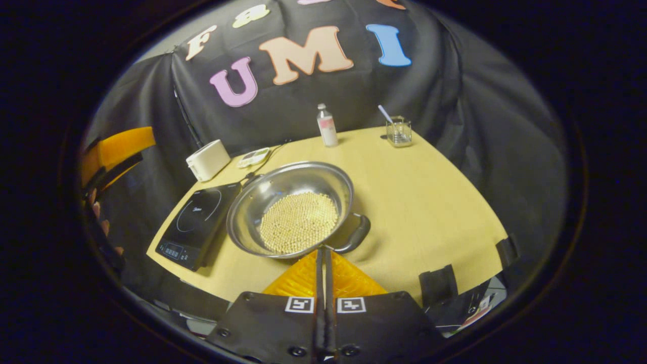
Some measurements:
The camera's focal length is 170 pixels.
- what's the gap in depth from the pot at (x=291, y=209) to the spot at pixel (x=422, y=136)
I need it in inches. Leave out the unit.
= 13.7
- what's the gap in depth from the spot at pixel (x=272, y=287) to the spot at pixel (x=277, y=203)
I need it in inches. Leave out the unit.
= 12.2
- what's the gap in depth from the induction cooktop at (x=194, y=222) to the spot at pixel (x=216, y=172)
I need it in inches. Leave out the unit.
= 14.3
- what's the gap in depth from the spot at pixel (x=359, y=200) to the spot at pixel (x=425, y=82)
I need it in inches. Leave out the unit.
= 4.7
